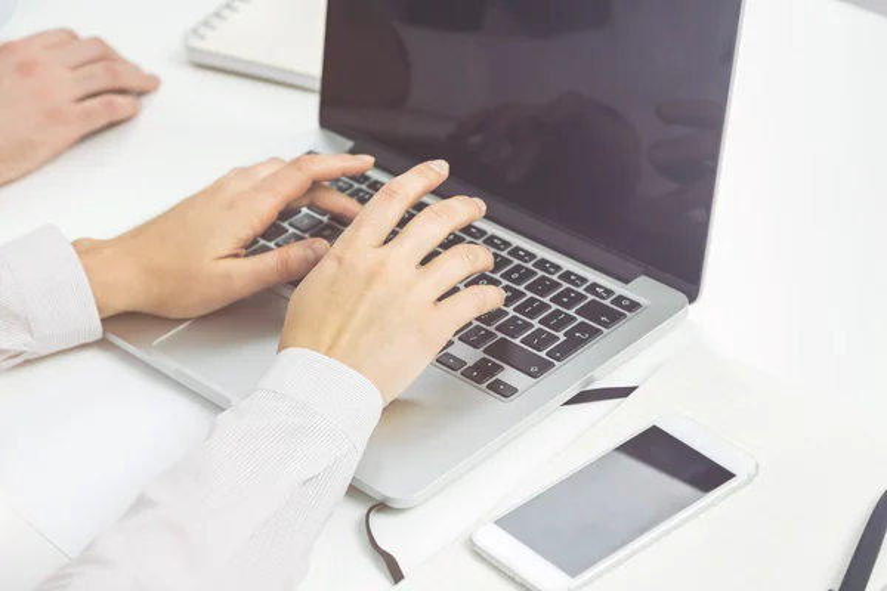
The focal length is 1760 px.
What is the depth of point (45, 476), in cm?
106.7
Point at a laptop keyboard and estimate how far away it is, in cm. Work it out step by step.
Position in the image: (504, 331)
Edges: (283, 213), (596, 340)
Apparent size = √((596 − 283)² + (340 − 213)²) = 338 px
True size ≈ 21.9 cm
Distance = focal length × true size / apparent size = 1760 × 21.9 / 338 = 114.0 cm
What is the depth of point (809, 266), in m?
1.221
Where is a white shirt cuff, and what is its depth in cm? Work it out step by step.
Position in the image: (327, 390)
Edges: (275, 359), (377, 421)
Apparent size = √((377 − 275)² + (421 − 359)²) = 119 px
True size ≈ 7.1 cm
Distance = focal length × true size / apparent size = 1760 × 7.1 / 119 = 105.0 cm
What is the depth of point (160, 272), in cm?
117.2
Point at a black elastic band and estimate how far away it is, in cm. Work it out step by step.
Position in the image: (577, 399)
Edges: (377, 550), (634, 386)
Apparent size = √((634 − 377)² + (550 − 386)²) = 305 px
True size ≈ 18.3 cm
Distance = focal length × true size / apparent size = 1760 × 18.3 / 305 = 105.6 cm
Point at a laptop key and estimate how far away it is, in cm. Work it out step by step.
Position in the image: (519, 358)
Edges: (490, 346), (550, 370)
Apparent size = √((550 − 490)² + (370 − 346)²) = 65 px
True size ≈ 4.1 cm
Distance = focal length × true size / apparent size = 1760 × 4.1 / 65 = 111.0 cm
